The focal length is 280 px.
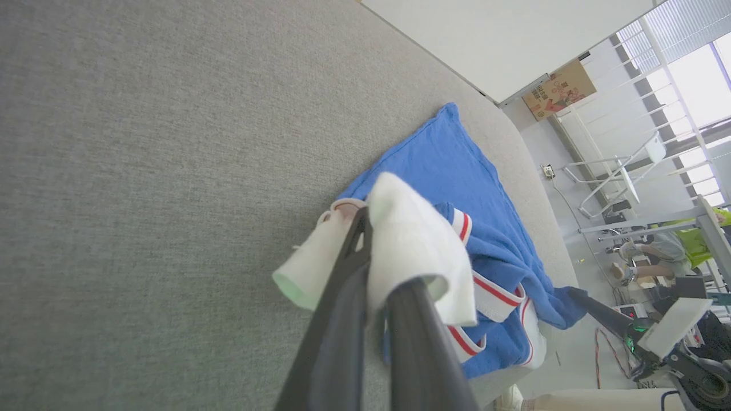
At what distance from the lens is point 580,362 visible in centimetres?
135.2

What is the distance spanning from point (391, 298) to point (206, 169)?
0.419 ft

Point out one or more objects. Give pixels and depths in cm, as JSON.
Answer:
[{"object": "person", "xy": [669, 246], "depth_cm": 238.1}]

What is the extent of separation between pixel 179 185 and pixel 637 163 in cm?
386.7

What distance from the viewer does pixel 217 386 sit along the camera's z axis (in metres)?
0.124

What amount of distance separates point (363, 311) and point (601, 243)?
3.395m

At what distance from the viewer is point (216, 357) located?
0.417ft

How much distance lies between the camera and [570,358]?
1.304 m

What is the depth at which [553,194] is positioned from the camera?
2.203 meters

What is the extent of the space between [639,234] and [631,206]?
0.692 m

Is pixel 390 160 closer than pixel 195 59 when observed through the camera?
No

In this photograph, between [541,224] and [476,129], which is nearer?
[476,129]

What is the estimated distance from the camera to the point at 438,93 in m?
0.388

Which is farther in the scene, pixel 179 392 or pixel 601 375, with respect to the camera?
pixel 601 375

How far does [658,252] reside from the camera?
8.049 feet

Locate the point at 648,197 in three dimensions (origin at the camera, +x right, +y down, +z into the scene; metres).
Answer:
(3.139, 0.011, 2.959)

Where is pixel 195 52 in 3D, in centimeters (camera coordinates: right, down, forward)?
(-10.3, -8.7, 16.5)

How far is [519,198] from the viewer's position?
0.449 metres
